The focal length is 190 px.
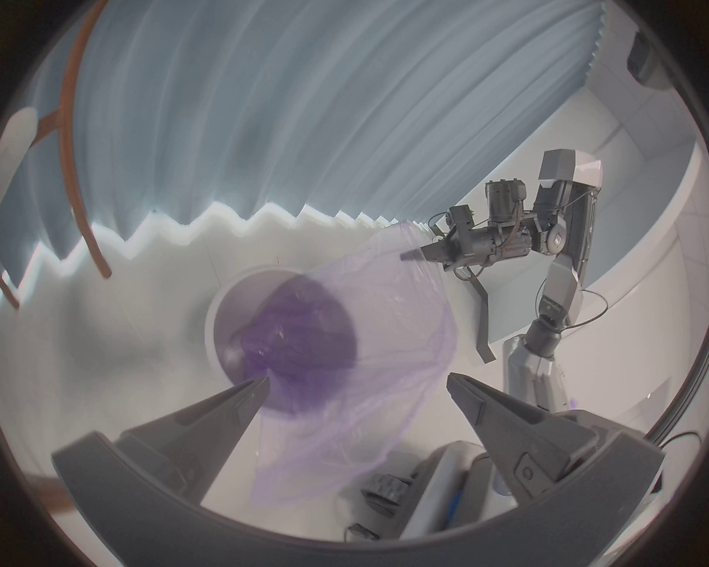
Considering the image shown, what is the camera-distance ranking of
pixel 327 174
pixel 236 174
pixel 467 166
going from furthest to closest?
pixel 467 166 > pixel 327 174 > pixel 236 174

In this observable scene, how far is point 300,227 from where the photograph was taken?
790 millimetres

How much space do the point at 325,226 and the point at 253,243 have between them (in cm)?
40.4

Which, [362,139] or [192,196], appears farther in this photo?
[362,139]

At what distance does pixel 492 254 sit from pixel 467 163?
1.35m

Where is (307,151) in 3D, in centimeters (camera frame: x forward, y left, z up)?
(57.3, 16.3, 46.2)

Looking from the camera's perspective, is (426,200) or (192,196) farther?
(426,200)

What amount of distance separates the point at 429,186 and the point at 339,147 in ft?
2.81

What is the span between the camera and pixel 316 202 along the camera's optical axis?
818 mm

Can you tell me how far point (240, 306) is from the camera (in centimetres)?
32.1

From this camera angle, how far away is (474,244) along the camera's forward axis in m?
0.25

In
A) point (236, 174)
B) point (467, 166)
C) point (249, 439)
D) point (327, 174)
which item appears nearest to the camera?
point (249, 439)

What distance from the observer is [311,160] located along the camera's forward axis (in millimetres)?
596

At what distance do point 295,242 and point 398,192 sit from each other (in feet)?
2.36

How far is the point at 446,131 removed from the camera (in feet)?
2.41

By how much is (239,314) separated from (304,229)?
0.55m

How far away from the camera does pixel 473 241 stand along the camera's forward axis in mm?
250

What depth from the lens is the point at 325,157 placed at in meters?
0.59

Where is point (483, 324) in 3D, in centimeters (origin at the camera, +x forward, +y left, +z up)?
(139.1, -107.1, -33.8)

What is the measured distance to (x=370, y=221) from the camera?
1.22m

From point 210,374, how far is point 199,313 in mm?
145

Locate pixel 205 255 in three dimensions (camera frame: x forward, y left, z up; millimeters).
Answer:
(452, 418, 81)

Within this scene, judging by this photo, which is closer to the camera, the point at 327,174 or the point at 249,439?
the point at 249,439
